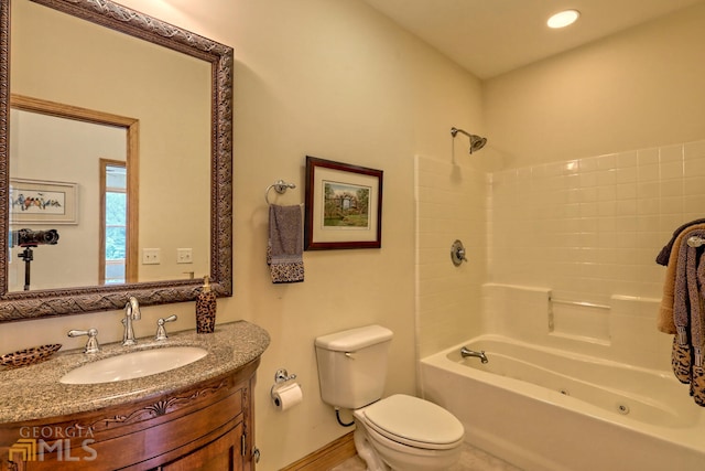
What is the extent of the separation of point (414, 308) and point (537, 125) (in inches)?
68.5

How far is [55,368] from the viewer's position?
989mm

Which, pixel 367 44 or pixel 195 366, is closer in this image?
pixel 195 366

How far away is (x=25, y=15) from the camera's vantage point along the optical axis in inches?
43.5

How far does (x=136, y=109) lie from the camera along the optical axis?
1.31 m

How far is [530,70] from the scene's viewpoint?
109 inches

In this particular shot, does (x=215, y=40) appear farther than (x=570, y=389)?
No

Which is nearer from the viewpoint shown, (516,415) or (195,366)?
(195,366)

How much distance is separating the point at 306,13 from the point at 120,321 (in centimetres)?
167

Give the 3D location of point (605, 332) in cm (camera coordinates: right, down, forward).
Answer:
(174, 67, 238)

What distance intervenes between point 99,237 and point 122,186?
0.20 meters

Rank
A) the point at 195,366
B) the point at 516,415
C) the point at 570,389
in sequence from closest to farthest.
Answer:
the point at 195,366
the point at 516,415
the point at 570,389

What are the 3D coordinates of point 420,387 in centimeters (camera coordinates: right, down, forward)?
(46, 103, 236)

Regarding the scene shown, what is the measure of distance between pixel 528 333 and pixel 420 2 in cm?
244

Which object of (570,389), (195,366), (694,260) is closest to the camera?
(195,366)

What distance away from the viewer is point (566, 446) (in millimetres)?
1754

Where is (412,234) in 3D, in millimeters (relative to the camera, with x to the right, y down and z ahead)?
(408, -7, 2359)

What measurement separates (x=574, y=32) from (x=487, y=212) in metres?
1.39

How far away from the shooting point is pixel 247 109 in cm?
156

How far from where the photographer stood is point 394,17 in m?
2.21

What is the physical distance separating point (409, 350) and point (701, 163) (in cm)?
208

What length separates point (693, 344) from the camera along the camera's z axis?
145 centimetres

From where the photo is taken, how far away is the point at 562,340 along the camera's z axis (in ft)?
8.36
